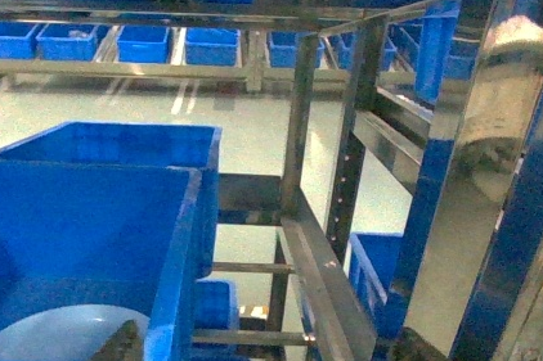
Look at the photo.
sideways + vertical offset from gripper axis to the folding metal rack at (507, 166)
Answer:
5.8 in right, 1.7 in down
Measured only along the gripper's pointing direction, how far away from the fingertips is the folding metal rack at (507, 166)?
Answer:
around 7.3 in
